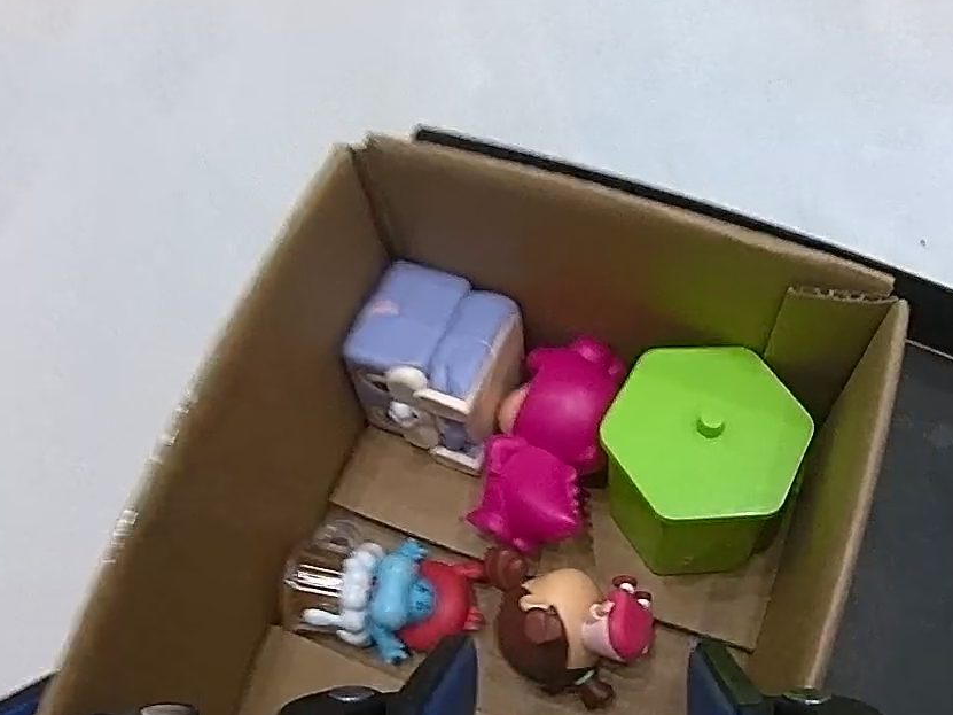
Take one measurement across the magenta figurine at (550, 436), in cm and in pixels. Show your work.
True size ≈ 6.6 cm
Edge pixels: (511, 547), (586, 336)
Size in pixels = √((586 − 511)² + (547 − 336)²) = 224 px
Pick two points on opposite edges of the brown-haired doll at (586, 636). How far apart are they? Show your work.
True size ≈ 4.3 cm
Edge pixels: (496, 616), (649, 651)
Size in pixels = √((649 − 496)² + (651 − 616)²) = 157 px
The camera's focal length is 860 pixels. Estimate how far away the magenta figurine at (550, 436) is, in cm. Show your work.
Depth = focal length × true size ÷ size in pixels = 860 × 6.6 ÷ 224 = 25.3 cm
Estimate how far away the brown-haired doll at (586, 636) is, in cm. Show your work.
Depth = focal length × true size ÷ size in pixels = 860 × 4.3 ÷ 157 = 23.6 cm
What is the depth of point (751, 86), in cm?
35.5
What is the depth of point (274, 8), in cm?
39.2
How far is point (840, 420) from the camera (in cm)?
21.6
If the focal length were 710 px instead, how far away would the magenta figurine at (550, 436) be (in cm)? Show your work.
Depth = focal length × true size ÷ size in pixels = 710 × 6.6 ÷ 224 = 20.9 cm
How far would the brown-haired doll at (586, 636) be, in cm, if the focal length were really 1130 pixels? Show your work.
Depth = focal length × true size ÷ size in pixels = 1130 × 4.3 ÷ 157 = 30.9 cm
